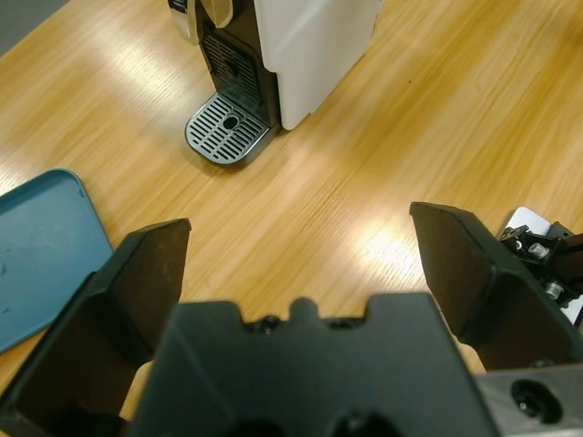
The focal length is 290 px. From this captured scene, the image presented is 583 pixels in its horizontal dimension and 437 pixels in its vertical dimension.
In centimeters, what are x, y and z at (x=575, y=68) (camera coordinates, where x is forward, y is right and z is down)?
(39.9, 40.5, -21.4)

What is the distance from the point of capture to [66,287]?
0.311 meters

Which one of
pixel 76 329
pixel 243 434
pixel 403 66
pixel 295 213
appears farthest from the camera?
pixel 403 66

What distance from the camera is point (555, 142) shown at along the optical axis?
360 millimetres

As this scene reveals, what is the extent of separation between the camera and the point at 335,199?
1.120ft

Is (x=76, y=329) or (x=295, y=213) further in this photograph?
(x=295, y=213)

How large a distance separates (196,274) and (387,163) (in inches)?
10.34

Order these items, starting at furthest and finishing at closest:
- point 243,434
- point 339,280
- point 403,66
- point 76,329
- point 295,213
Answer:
point 403,66 > point 295,213 > point 339,280 > point 76,329 > point 243,434

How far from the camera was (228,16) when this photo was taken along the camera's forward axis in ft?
0.740

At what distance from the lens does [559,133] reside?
0.365 metres

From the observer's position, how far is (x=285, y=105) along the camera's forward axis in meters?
0.321

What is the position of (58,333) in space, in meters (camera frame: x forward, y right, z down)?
(0.061, -0.051, 0.025)

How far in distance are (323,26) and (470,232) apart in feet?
0.883

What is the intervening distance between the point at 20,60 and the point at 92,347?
1.824 feet

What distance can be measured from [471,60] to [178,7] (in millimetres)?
385

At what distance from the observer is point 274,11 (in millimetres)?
220

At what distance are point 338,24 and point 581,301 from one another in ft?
1.265

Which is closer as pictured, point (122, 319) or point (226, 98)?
point (122, 319)

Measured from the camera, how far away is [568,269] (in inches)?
9.96

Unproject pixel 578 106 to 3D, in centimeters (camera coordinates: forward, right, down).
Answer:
(37.8, 38.8, -15.2)

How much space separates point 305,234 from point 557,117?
37.0 cm

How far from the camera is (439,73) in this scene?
0.398m

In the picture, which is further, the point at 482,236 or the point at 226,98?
the point at 226,98
